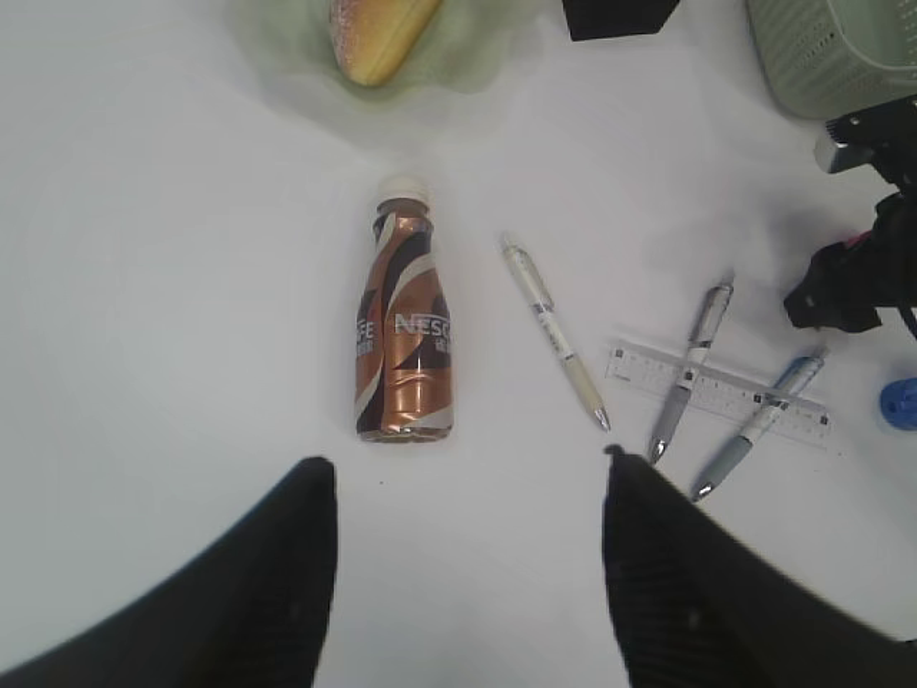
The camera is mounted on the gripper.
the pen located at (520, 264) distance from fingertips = 361 mm.
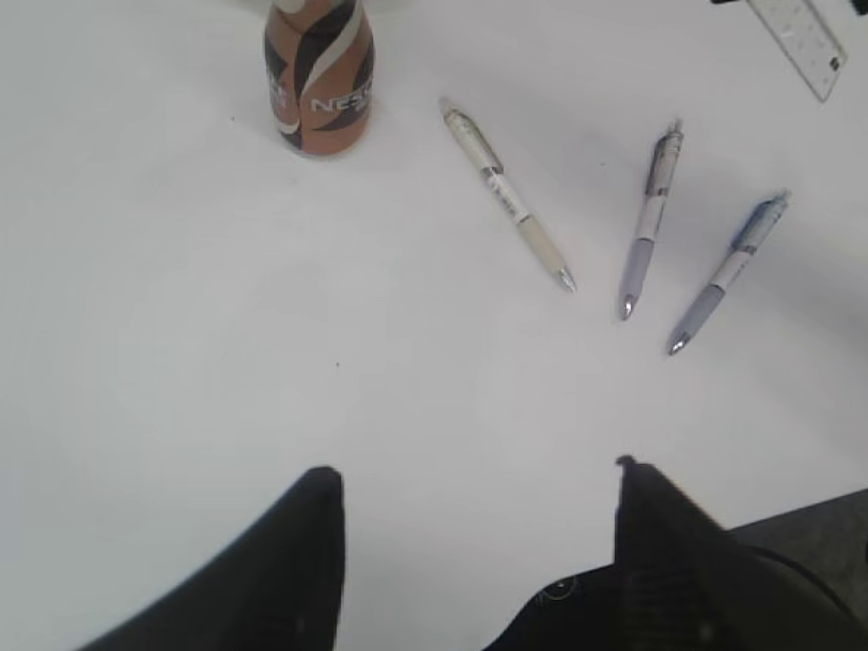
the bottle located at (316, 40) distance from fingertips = 287 mm.
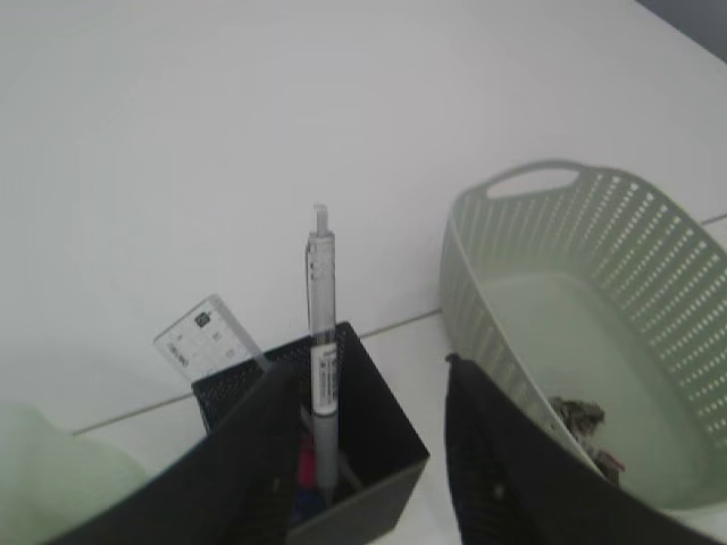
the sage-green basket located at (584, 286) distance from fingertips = 340 mm.
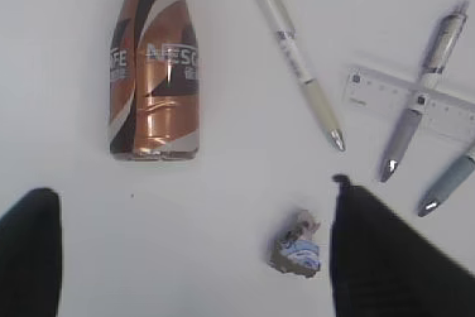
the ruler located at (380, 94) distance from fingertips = 359 mm.
